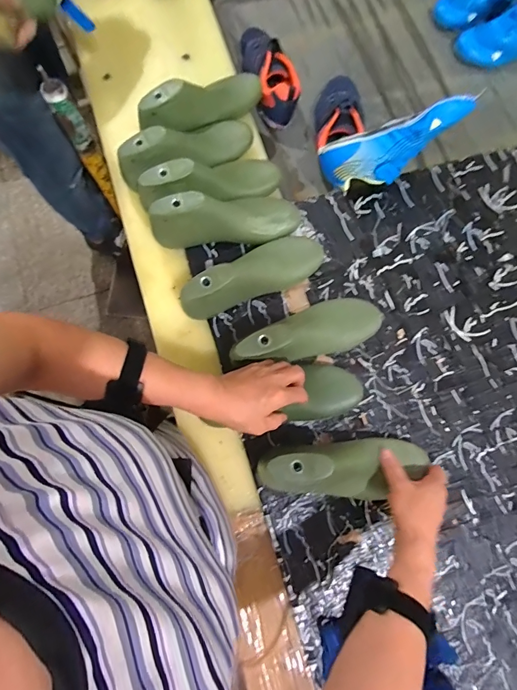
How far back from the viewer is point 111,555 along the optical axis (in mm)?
205

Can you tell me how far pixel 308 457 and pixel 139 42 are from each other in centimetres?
74.1

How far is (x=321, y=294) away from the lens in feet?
1.957

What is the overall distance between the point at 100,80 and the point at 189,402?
613mm

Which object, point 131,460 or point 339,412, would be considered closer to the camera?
point 131,460

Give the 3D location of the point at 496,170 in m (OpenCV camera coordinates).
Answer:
(0.401, -0.295, 0.651)

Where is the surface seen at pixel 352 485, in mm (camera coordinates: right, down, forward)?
(122, 181, 498)

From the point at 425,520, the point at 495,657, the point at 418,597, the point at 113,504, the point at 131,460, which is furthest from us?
the point at 495,657

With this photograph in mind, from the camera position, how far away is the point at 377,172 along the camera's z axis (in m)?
0.590

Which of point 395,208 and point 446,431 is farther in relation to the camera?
point 395,208

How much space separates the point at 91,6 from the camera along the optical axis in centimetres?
67.0

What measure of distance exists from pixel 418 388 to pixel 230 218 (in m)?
0.370

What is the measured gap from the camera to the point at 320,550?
0.513 m

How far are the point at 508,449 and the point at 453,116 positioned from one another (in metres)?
0.481

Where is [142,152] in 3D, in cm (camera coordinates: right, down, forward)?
(-17.1, -28.2, 56.6)

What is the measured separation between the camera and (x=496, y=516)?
0.529 meters

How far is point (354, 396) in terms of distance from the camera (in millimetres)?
538

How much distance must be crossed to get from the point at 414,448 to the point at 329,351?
0.179 metres

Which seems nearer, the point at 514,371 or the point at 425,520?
the point at 425,520

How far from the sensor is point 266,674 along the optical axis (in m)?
0.486

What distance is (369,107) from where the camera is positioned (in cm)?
74.4

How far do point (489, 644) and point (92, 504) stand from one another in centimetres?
56.0

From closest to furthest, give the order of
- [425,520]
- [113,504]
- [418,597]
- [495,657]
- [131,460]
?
[113,504] → [131,460] → [418,597] → [425,520] → [495,657]
